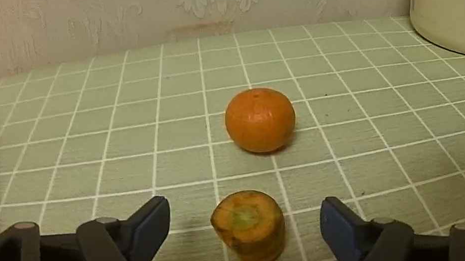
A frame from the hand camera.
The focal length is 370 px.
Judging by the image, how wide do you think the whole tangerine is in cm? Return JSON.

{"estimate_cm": 4.3}

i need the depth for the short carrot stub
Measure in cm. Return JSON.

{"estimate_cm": 16.0}

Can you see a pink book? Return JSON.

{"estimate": false}

